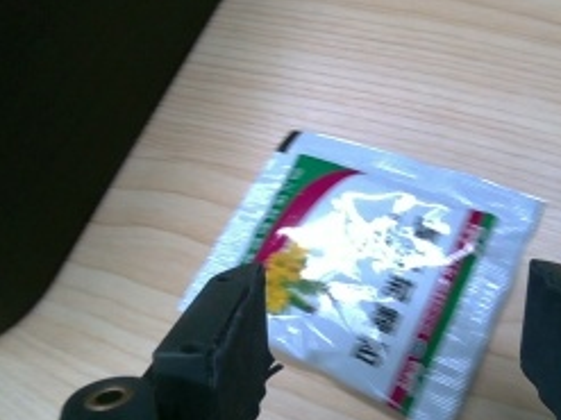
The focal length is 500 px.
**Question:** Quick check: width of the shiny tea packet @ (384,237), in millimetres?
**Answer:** 83

